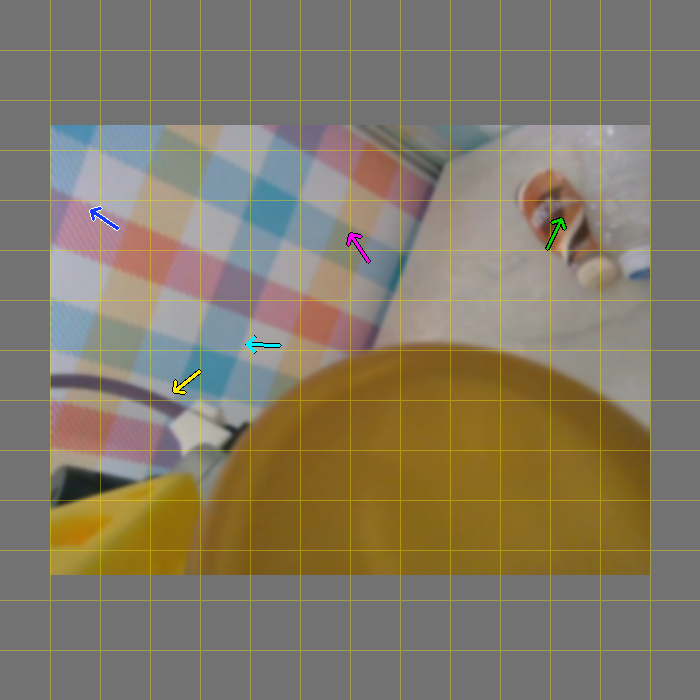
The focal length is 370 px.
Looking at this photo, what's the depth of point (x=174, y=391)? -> 724 millimetres
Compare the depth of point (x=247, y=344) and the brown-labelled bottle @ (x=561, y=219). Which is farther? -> point (x=247, y=344)
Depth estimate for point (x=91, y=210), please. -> 623 millimetres
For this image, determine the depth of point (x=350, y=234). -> 795 millimetres
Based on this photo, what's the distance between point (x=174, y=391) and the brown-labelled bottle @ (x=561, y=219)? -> 697 millimetres
